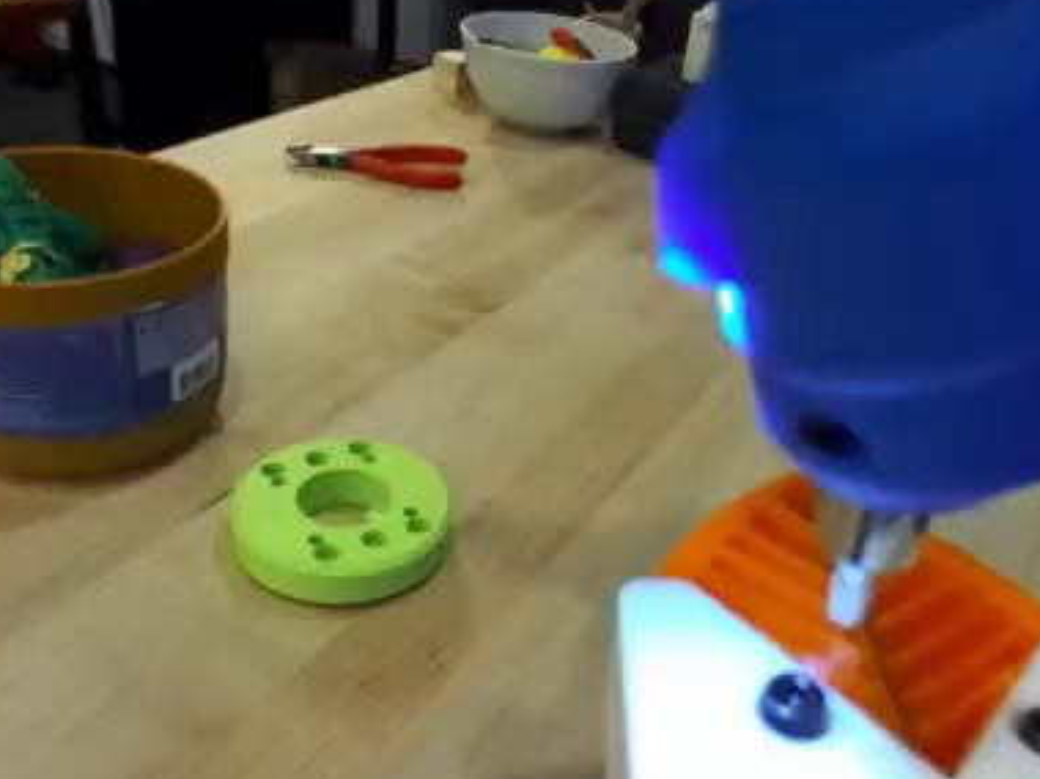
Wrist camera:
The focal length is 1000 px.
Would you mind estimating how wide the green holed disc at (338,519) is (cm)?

The true width of the green holed disc at (338,519) is 8.7 cm.

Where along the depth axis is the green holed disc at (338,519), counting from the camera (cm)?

The green holed disc at (338,519) lies at roughly 42.0 cm from the camera.

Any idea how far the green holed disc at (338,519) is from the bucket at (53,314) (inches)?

A string stretched from the green holed disc at (338,519) to the bucket at (53,314) would measure 5.2 in.

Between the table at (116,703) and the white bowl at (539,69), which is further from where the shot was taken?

Between the white bowl at (539,69) and the table at (116,703), the object deeper in the scene is the white bowl.

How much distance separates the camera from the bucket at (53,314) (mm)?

The estimated depth of the bucket at (53,314) from the camera is 368 mm.

